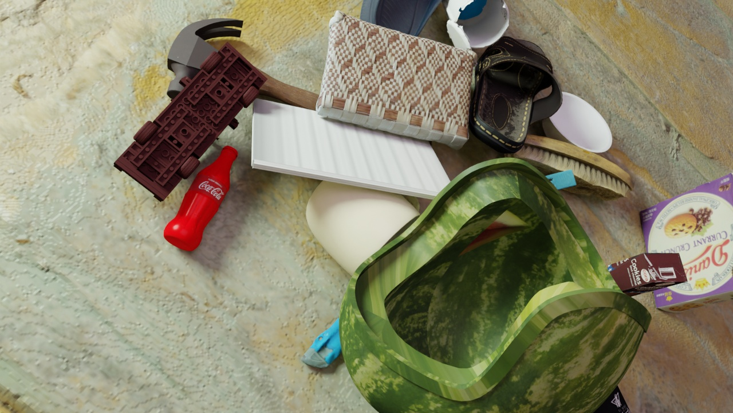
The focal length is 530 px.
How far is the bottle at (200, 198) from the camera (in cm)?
54.3
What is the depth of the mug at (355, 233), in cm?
56.4
